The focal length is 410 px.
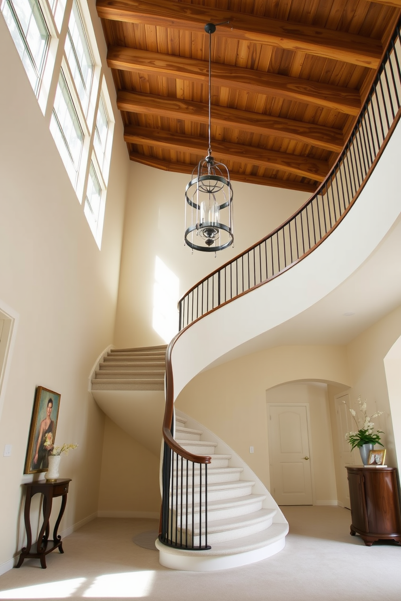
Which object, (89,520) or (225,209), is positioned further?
(225,209)

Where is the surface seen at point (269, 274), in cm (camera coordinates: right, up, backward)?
(147, 55, -866)

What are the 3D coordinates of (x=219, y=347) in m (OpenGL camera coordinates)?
(0.28, -0.71, -6.18)

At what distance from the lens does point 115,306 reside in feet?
26.8

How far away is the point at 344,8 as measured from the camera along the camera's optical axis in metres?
5.75

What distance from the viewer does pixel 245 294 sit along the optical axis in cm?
607

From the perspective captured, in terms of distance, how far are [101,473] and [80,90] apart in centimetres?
607

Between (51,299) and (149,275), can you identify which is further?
(149,275)

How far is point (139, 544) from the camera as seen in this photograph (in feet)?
15.2

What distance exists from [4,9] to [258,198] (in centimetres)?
648

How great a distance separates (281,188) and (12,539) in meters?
8.28

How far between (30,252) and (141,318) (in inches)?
172

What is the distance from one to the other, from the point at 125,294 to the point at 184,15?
491 cm

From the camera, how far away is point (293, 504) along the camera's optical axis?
322 inches

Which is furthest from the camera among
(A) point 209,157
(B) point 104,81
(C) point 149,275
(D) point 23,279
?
(C) point 149,275

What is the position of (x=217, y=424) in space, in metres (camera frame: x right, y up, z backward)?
(0.29, -2.14, -7.05)

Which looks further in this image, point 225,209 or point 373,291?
point 225,209

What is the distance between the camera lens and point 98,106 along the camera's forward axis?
681cm

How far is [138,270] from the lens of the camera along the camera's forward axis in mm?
8602

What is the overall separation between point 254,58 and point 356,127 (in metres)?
2.91

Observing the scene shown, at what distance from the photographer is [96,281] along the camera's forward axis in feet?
21.9

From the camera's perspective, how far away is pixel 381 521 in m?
4.91

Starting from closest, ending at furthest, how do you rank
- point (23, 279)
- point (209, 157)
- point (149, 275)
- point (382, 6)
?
point (23, 279)
point (209, 157)
point (382, 6)
point (149, 275)
